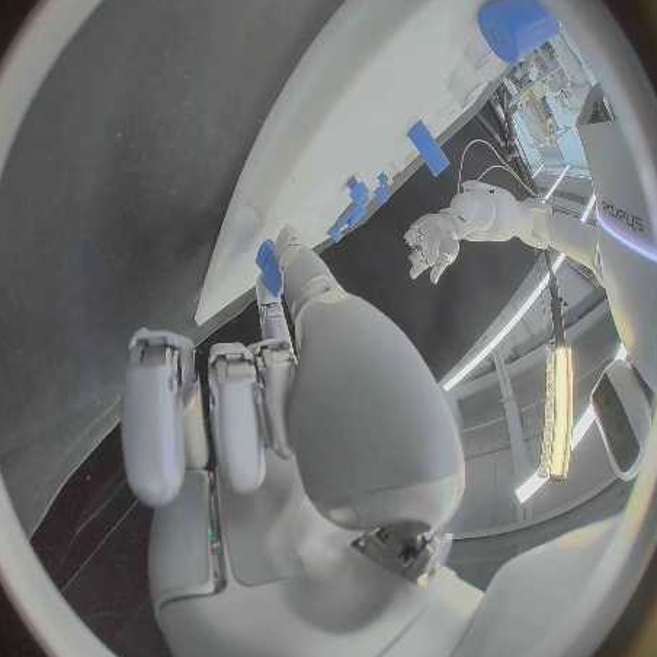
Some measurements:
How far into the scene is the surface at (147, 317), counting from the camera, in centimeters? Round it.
8 cm.
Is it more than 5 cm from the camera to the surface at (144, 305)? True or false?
True.
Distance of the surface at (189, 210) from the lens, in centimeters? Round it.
6 cm.
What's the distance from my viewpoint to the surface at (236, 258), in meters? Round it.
0.12 m.
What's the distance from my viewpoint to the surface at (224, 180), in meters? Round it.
0.06 m.
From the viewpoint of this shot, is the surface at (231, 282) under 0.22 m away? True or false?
True.
